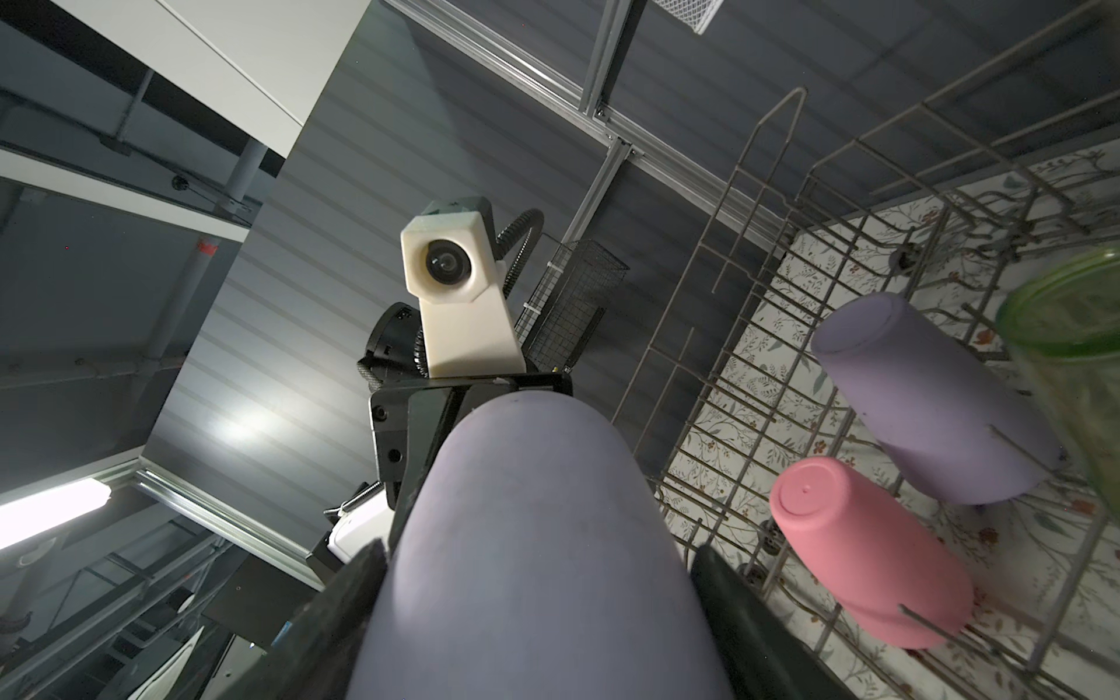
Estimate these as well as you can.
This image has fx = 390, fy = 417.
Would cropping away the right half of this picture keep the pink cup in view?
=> No
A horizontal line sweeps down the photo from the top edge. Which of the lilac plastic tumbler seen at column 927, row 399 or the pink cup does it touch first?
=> The lilac plastic tumbler
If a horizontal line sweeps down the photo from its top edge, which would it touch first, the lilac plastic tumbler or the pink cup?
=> The lilac plastic tumbler
